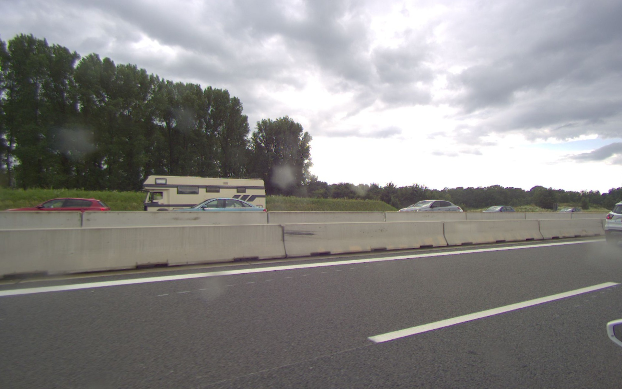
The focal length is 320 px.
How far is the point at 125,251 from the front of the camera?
6.47 meters

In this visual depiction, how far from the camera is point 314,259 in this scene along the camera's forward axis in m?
8.62

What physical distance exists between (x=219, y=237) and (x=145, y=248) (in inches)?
60.4

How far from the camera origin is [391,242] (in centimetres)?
981

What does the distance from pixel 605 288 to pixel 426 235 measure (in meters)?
5.10

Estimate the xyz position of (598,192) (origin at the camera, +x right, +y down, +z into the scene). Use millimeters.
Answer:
(9821, -156, 10993)

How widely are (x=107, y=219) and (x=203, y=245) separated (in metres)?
4.96

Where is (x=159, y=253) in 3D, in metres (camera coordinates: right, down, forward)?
(-3.26, 1.15, 6.76)

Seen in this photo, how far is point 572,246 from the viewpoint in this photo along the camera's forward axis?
11.2 m

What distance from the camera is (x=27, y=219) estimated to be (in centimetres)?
918

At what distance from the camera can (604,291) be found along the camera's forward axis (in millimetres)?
5662

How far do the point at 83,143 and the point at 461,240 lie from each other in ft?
305

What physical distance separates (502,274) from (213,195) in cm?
2153

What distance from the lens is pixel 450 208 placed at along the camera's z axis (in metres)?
21.1

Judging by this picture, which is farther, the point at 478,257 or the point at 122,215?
the point at 122,215

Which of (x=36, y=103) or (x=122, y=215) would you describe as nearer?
(x=122, y=215)

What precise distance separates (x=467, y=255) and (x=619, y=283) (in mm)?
3169

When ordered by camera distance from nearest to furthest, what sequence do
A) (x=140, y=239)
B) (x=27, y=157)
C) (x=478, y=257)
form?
(x=140, y=239) → (x=478, y=257) → (x=27, y=157)

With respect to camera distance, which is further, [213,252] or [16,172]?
[16,172]

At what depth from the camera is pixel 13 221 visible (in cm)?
901

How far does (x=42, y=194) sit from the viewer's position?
3659 cm

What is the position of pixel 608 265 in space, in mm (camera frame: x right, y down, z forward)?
(6991, 1574, 7552)

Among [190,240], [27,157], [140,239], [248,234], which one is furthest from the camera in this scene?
[27,157]
